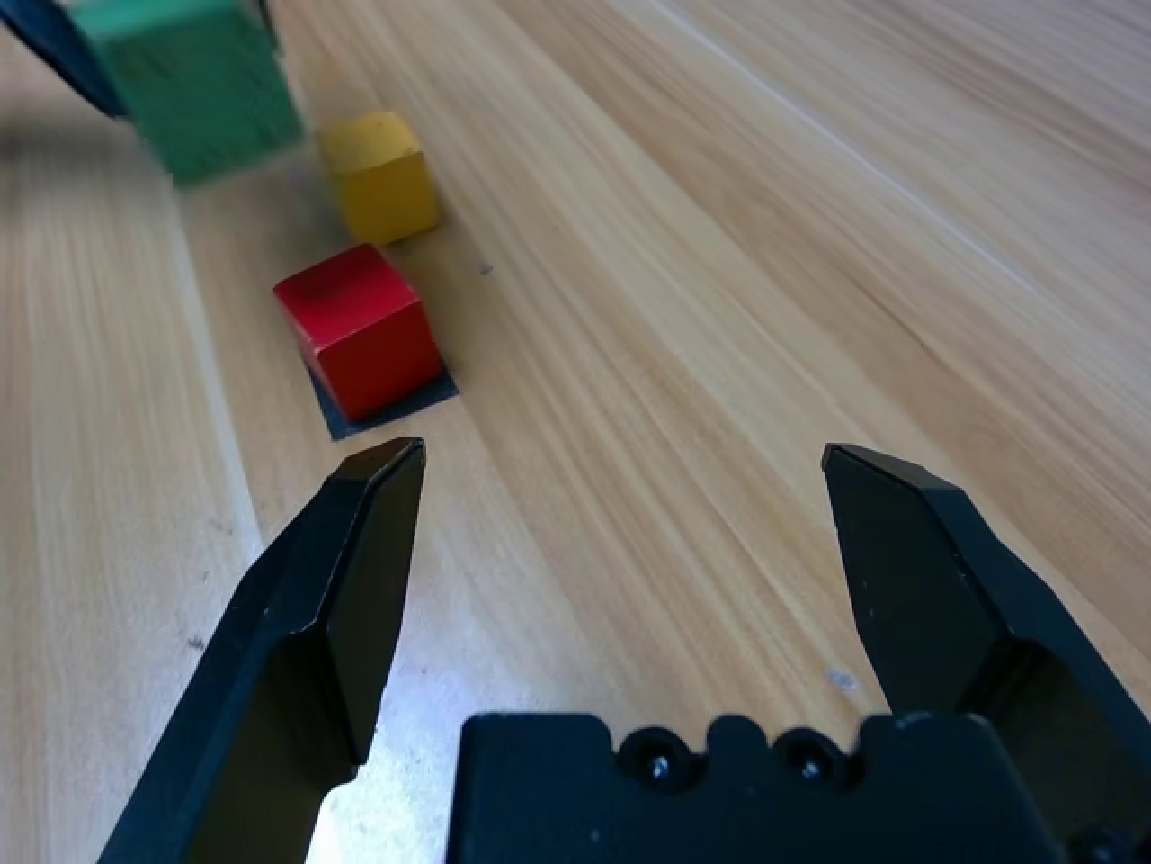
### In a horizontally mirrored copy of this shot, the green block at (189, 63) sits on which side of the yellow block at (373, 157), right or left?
Right.

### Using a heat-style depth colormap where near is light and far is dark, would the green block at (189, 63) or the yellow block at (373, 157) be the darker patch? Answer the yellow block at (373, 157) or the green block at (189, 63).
The yellow block.

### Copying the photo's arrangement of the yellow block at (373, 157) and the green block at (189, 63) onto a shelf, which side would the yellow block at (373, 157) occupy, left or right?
Right.

